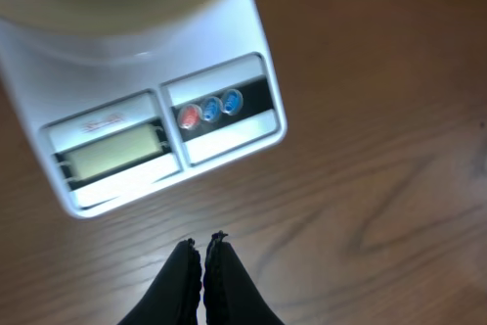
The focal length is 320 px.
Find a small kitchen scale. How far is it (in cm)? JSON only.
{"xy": [137, 122], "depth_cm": 18.9}
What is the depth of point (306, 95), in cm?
23.5
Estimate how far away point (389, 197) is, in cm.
26.1
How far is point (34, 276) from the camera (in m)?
0.20
